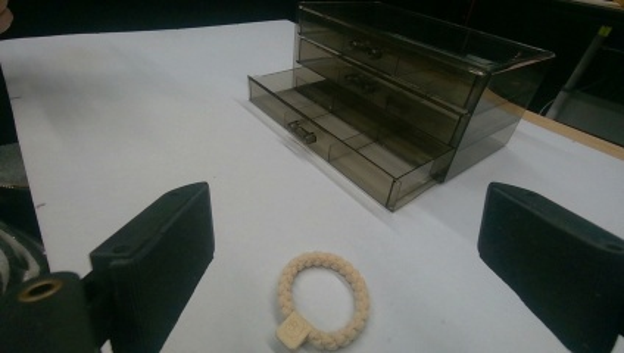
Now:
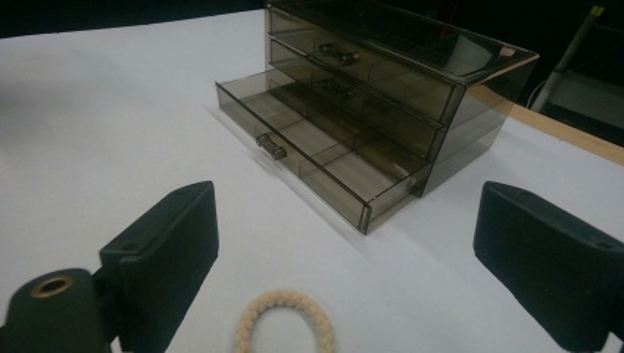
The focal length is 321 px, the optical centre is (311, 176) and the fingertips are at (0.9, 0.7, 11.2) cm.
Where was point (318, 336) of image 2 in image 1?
[353, 293]
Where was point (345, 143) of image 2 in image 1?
[369, 134]
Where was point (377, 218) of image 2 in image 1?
[403, 197]
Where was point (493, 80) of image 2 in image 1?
[514, 72]
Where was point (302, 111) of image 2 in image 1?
[327, 105]
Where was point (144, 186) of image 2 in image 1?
[183, 163]
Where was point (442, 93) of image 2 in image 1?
[466, 82]
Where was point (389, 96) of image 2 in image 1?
[414, 87]
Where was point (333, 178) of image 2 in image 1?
[365, 158]
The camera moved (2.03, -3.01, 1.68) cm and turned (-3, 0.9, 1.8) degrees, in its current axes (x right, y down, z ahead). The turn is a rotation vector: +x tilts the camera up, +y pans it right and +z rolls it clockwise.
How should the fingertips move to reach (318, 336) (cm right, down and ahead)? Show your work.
In image 1: (353, 293)
Lens distortion: small
With the camera's turn undone = (353, 293) rotated by (3, -0.9, -1.8) degrees = (351, 273)
Disparity in y = 273 - 336 = -63 px
Pixels from centre = 273 - 176 = 97 px
Depth = (focal length · move down - pixels from centre · move ahead) / disparity = (321 · (-3.01) - 97 · 1.68) / (-63) = (-966.21 - 162.96) / (-63) = -1129.17 / (-63) = 17.9 cm
Right of the camera = (x - centre x) · depth / focal length = (318 - 311) · 17.9 / 321 = 0.4 cm
Down from the camera = (y - centre y) · depth / focal length = (336 - 176) · 17.9 / 321 = 8.9 cm
Offset = (right, down, depth) - fingertips = (0.4, 8.9, 17.9) - (0.9, 0.7, 11.2) = (-0.5, 8.2, 6.7) cm
Between the fingers? no
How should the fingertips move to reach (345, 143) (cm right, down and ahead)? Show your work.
In image 1: (369, 134)
Lens distortion: small
With the camera's turn undone = (369, 134) rotated by (3, -0.9, -1.8) degrees = (363, 115)
Disparity in y = 115 - 143 = -28 px
Pixels from centre = 115 - 176 = -61 px
Depth = (focal length · move down - pixels from centre · move ahead) / disparity = (321 · (-3.01) - (-61) · 1.68) / (-28) = (-966.21 - (-102.48)) / (-28) = -863.73 / (-28) = 30.8 cm
Right of the camera = (x - centre x) · depth / focal length = (345 - 311) · 30.8 / 321 = 3.3 cm
Down from the camera = (y - centre y) · depth / focal length = (143 - 176) · 30.8 / 321 = -3.2 cm
Offset = (right, down, depth) - fingertips = (3.3, -3.2, 30.8) - (0.9, 0.7, 11.2) = (2.4, -3.9, 19.6) cm
Between the fingers? no
